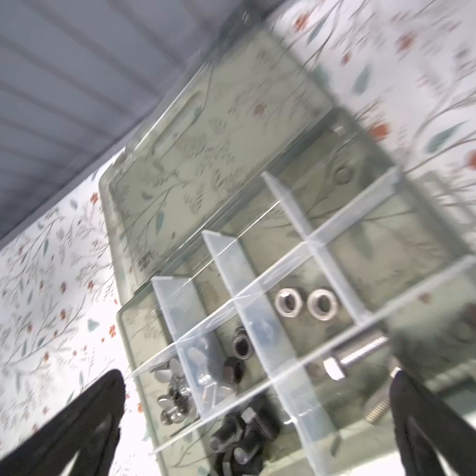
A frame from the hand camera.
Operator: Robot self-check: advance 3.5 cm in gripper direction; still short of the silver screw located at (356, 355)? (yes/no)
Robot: yes
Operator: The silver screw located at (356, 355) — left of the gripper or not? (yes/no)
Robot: no
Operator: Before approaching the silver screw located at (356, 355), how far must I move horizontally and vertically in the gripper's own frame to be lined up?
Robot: 7.8 cm to the right, 8.5 cm down
